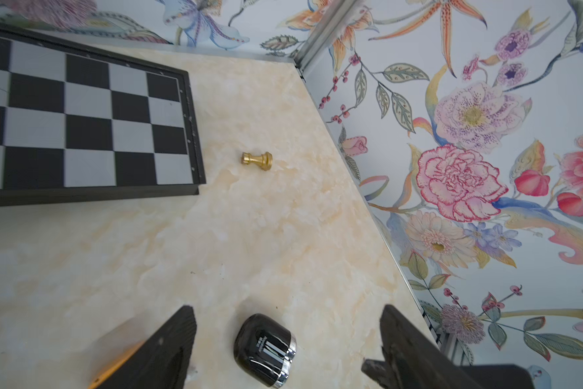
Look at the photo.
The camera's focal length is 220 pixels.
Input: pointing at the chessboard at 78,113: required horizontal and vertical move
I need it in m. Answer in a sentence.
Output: The planar move that aligns the end effector with the chessboard at 78,113 is 0.210 m to the left and 0.055 m up.
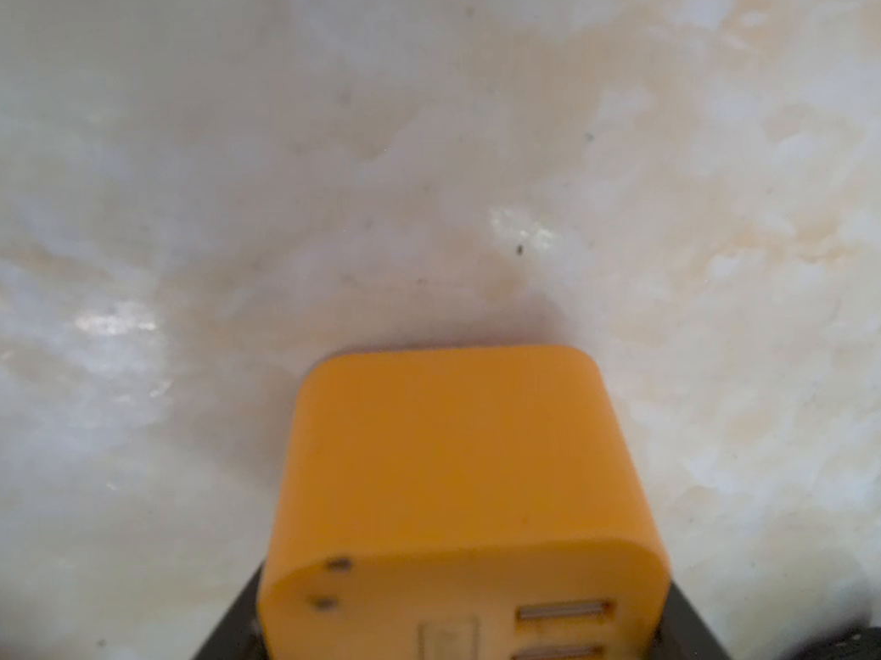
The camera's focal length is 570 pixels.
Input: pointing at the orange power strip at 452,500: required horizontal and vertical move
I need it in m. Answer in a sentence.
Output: The planar move that aligns the end effector with the orange power strip at 452,500 is 0.002 m to the left and 0.033 m up.
